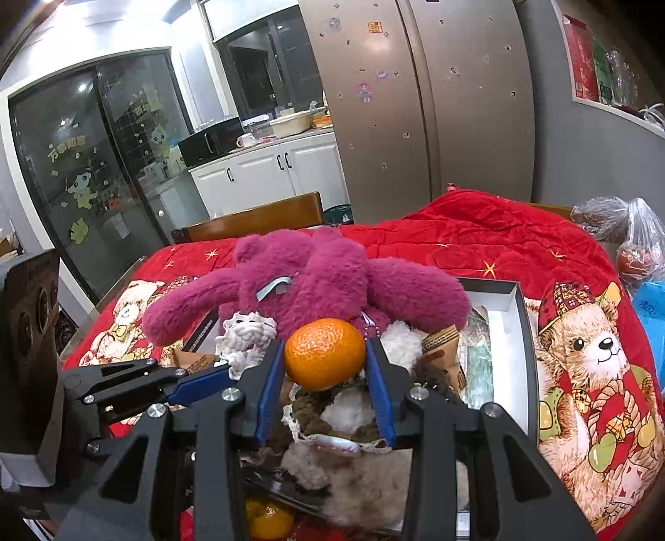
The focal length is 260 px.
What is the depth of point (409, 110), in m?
0.820
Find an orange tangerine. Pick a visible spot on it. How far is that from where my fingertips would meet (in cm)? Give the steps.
Where the fingertips would meet: pixel (327, 349), depth ~ 12.9 cm
Orange tangerine: pixel (325, 354), depth ~ 10.4 cm
Ahead = object depth - fingertip depth = 10.4 - 12.9 = -2.5 cm
Right of the fingertips ~ -0.1 cm
Down from the fingertips ~ -0.5 cm
Straight-line distance = sqrt(ahead**2 + right**2 + down**2) = sqrt((-2.5)**2 + (-0.1)**2 + (-0.5)**2) = 2.6 cm
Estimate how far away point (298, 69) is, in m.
1.442
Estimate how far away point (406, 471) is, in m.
0.088
